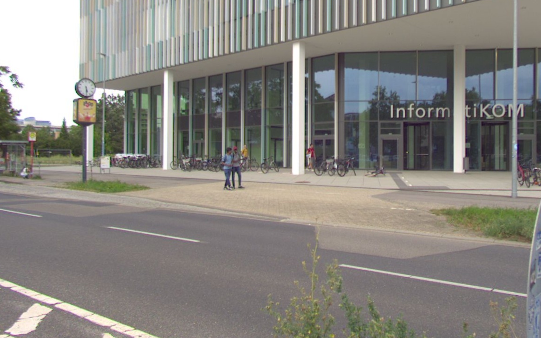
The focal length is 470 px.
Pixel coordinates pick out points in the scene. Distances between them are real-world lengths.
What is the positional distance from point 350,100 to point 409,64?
6.80 meters

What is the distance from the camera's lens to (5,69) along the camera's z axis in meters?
50.5

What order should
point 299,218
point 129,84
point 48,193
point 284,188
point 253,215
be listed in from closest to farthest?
point 299,218 → point 253,215 → point 284,188 → point 48,193 → point 129,84

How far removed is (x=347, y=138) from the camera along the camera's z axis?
3110 centimetres

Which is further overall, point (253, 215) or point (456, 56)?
point (456, 56)

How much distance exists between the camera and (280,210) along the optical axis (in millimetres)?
13553

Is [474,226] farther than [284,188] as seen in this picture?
No

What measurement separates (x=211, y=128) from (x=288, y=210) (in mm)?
28827

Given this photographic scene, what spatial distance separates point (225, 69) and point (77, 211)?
24874mm

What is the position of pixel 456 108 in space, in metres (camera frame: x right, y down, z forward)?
(11.69, -3.65, 28.27)

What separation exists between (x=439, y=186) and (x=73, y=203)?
14.7m

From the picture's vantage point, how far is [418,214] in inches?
469

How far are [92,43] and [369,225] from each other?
43065 millimetres

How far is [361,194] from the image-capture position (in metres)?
17.1

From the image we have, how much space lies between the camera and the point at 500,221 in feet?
31.0

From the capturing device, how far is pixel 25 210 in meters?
14.6

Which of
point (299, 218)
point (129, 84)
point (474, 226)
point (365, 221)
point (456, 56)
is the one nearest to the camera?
point (474, 226)

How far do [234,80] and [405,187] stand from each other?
2618 cm

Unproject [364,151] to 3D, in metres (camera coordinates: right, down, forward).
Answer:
(6.32, -1.12, 30.87)

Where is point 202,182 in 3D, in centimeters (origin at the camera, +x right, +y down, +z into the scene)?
(-368, 68, 2598)

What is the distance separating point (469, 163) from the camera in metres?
26.9

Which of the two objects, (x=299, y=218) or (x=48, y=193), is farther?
(x=48, y=193)

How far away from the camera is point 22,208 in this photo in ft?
50.2
